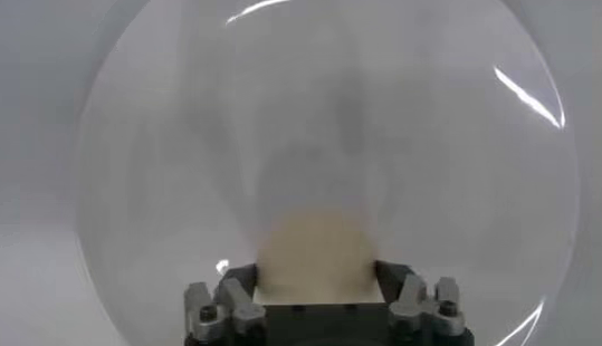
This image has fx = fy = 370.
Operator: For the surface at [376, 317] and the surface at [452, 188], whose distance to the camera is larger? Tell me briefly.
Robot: The surface at [452, 188], by depth.
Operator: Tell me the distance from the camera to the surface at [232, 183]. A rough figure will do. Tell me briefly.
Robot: Roughly 24 cm from the viewpoint.
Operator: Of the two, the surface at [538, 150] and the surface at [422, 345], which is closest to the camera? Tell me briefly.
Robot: the surface at [422, 345]
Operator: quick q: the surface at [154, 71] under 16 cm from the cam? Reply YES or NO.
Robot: NO
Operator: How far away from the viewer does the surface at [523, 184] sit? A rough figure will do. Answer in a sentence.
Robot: That's 25 cm.
